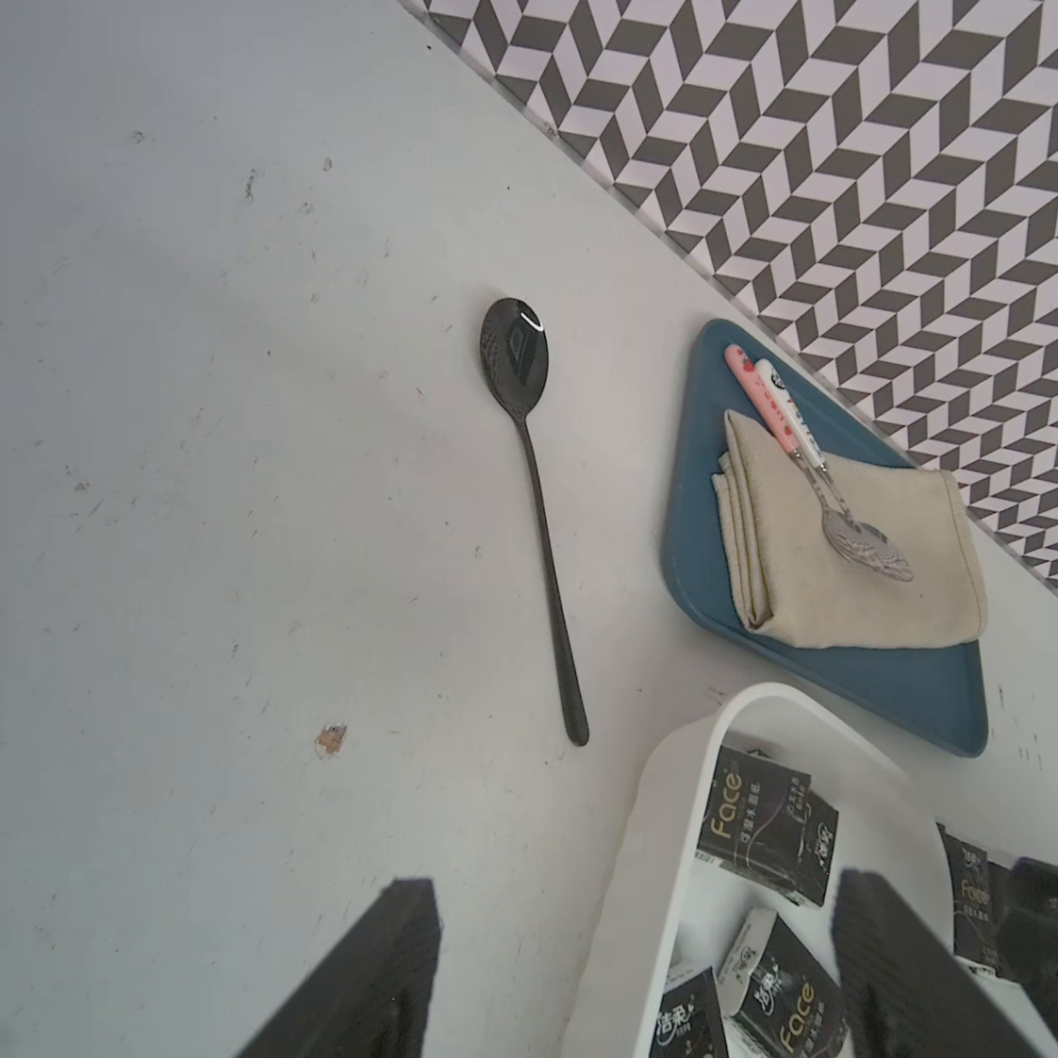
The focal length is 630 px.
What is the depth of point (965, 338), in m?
0.50
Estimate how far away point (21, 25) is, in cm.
25.8
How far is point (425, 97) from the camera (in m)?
0.37
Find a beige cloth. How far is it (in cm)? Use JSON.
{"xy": [813, 600], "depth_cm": 39.6}
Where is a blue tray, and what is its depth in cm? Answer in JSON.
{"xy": [914, 686], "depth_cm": 46.0}
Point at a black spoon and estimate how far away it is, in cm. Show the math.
Position in the image: (511, 340)
Endpoints: (505, 299), (579, 745)
Size in the image = √((579 − 505)² + (745 − 299)²) = 452 px
Actual size ≈ 21.6 cm
Distance = focal length × actual size / size in the image = 630 × 21.6 / 452 = 30.1 cm
